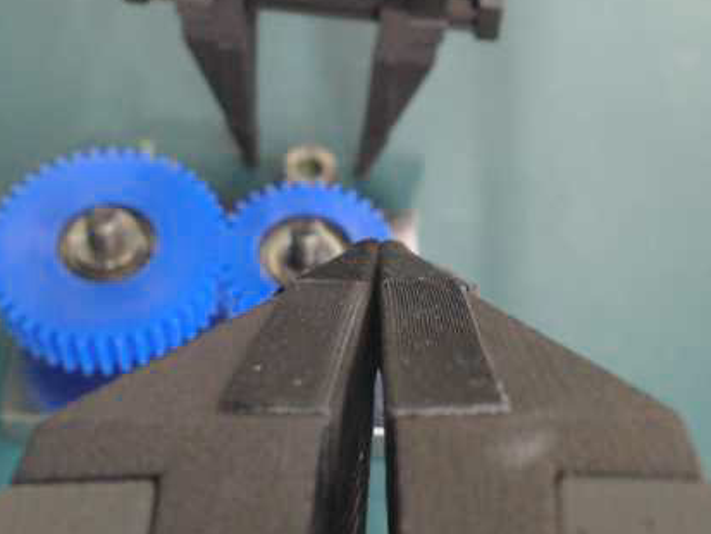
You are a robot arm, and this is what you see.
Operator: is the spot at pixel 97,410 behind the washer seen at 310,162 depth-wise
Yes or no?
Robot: No
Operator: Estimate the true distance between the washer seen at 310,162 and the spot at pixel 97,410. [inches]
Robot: That's roughly 15.6 inches.
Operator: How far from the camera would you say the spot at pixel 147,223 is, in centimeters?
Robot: I'd say 39.1 centimeters.
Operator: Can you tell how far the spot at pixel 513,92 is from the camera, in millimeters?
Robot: The depth is 520 millimeters.
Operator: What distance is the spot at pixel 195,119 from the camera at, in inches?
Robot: It's roughly 19.6 inches from the lens.
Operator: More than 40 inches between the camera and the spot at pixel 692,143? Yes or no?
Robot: No
